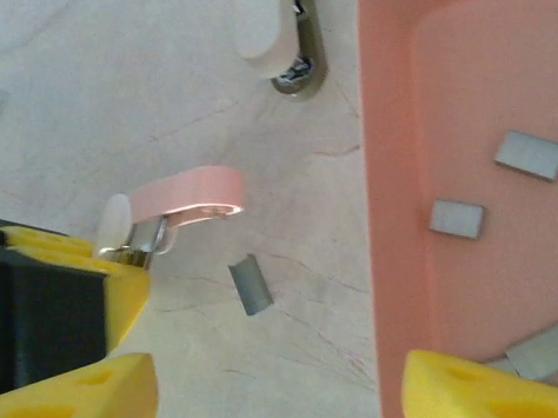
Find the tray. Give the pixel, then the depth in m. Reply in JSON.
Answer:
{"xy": [393, 212], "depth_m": 0.163}

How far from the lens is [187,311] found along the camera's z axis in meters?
0.241

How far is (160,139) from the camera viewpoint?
26.8cm

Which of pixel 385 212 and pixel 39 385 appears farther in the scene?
pixel 385 212

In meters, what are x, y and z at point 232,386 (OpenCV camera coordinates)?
(-0.022, 0.085, 0.221)

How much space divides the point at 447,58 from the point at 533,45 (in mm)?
31

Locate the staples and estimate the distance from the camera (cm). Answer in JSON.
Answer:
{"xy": [531, 154], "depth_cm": 16.2}

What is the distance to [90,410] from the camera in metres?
0.067

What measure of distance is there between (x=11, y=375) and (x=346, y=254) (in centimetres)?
13.5

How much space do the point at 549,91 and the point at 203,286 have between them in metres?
0.175

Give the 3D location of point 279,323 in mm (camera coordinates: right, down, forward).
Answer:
(0, 52, 212)

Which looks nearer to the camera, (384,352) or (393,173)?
(384,352)

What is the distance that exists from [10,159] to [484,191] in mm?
339

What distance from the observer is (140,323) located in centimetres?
25.8

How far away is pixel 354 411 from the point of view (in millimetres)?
189

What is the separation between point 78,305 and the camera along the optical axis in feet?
0.585

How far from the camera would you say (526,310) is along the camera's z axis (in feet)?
0.529

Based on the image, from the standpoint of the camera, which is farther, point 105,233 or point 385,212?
point 105,233

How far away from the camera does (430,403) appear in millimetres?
79
